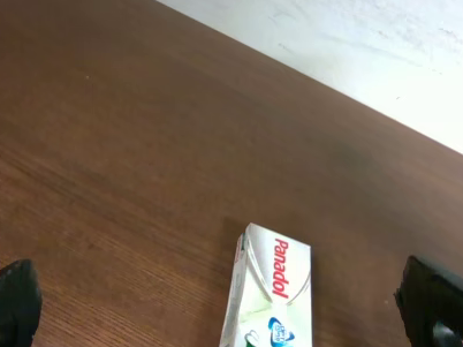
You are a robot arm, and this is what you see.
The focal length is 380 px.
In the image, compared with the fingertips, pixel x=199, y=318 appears lower.
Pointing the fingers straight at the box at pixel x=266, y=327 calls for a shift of 2.6cm right and 12.3cm down.
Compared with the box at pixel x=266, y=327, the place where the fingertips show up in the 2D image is higher.
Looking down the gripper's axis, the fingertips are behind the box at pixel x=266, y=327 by 8.1cm.
